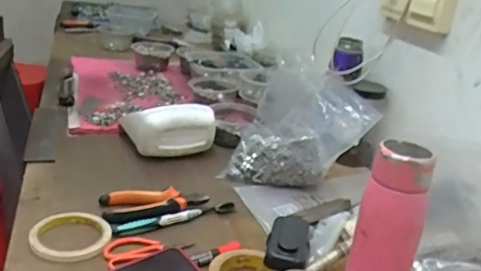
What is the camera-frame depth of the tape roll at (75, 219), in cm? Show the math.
Edges: (28, 241), (112, 233)
Real size parallel to the image plane ≈ 10.9 cm
Apparent size = √((112 - 28)² + (241 - 233)²) = 84 px
Focal length ≈ 500 px
Depth = focal length · real size / apparent size = 500 · 10.9 / 84 = 64.9 cm
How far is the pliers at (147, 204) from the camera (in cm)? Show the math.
Edges: (102, 217), (208, 196)
Real size parallel to the image plane ≈ 15.6 cm
Apparent size = √((208 - 102)² + (217 - 196)²) = 108 px
Depth = focal length · real size / apparent size = 500 · 15.6 / 108 = 72.2 cm
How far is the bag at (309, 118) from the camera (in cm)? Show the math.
Edges: (300, 54), (235, 181)
Real size parallel to the image plane ≈ 24.6 cm
Apparent size = √((300 - 235)² + (181 - 54)²) = 143 px
Depth = focal length · real size / apparent size = 500 · 24.6 / 143 = 86.0 cm
